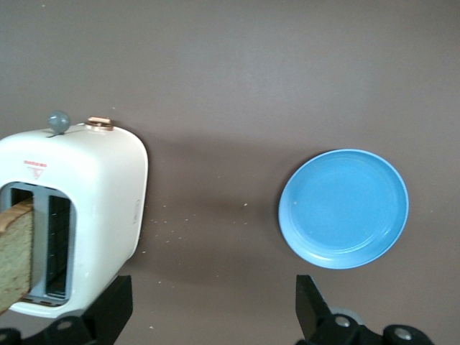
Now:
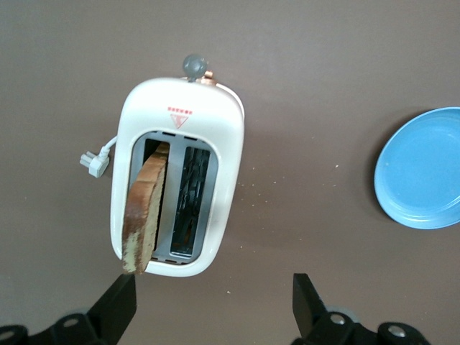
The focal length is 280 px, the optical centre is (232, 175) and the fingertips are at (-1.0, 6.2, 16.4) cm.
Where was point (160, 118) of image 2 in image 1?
[18, 170]
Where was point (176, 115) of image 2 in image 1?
[32, 167]
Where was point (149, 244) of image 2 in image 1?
[10, 287]
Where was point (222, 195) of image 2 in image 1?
[83, 241]
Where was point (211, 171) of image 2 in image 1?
[73, 218]
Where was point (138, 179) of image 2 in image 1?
out of view
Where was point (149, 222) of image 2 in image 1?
[4, 267]
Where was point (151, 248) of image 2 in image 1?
[17, 291]
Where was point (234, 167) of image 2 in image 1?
[94, 214]
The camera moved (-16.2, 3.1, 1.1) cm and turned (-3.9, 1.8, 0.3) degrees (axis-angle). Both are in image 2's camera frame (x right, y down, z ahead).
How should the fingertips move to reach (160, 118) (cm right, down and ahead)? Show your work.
Match in image 1: (18, 170)
Lens distortion: small
Corrected for the turn = (18, 170) rotated by (3.9, -1.8, -0.3) degrees = (3, 152)
Parallax in x = 3 − 160 = -157 px
Pixels from centre = 3 − 232 = -229 px
Depth = (focal length × move right − pixels from centre × move ahead) ÷ parallax = (280 × (-16.2) − (-229) × 1.1) ÷ (-157) = (-4536 − (-251.9)) ÷ (-157) = -4284.1 ÷ (-157) = 27.3 cm
Right of the camera = (x − centre x) × depth ÷ focal length = (160 − 232) × 27.3 ÷ 280 = -7.0 cm
Down from the camera = (y − centre y) × depth ÷ focal length = (118 − 175) × 27.3 ÷ 280 = -5.6 cm
From the fingertips = (right, down, depth) − fingertips = (-7.0, -5.6, 27.3) − (-1.0, 6.2, 16.4) = (-6.0, -11.8, 10.9) cm
If I closed now, would that point be between the fingertips? no
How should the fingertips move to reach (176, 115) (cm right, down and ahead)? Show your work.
Match in image 1: (32, 167)
Lens distortion: small
Corrected for the turn = (32, 167) rotated by (3.9, -1.8, -0.3) degrees = (17, 149)
Parallax in x = 17 − 176 = -159 px
Pixels from centre = 17 − 232 = -215 px
Depth = (focal length × move right − pixels from centre × move ahead) ÷ parallax = (280 × (-16.2) − (-215) × 1.1) ÷ (-159) = (-4536 − (-236.5)) ÷ (-159) = -4299.5 ÷ (-159) = 27.0 cm
Right of the camera = (x − centre x) × depth ÷ focal length = (176 − 232) × 27.0 ÷ 280 = -5.4 cm
Down from the camera = (y − centre y) × depth ÷ focal length = (115 − 175) × 27.0 ÷ 280 = -5.8 cm
From the fingertips = (right, down, depth) − fingertips = (-5.4, -5.8, 27.0) − (-1.0, 6.2, 16.4) = (-4.4, -12.0, 10.6) cm
If I closed now, would that point be between the fingertips? no
